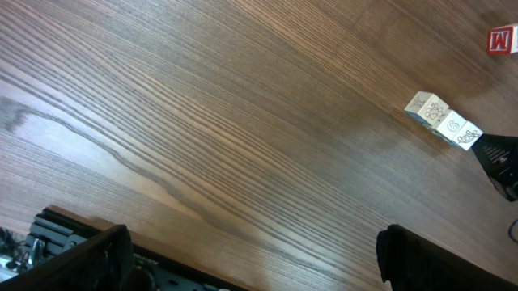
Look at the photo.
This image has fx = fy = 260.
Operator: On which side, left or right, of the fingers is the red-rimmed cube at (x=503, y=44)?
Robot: right
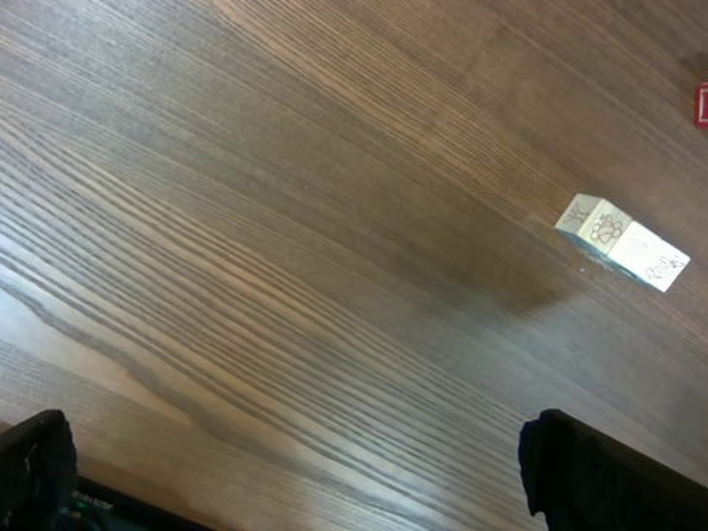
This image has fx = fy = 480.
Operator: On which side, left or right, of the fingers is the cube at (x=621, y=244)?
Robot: right
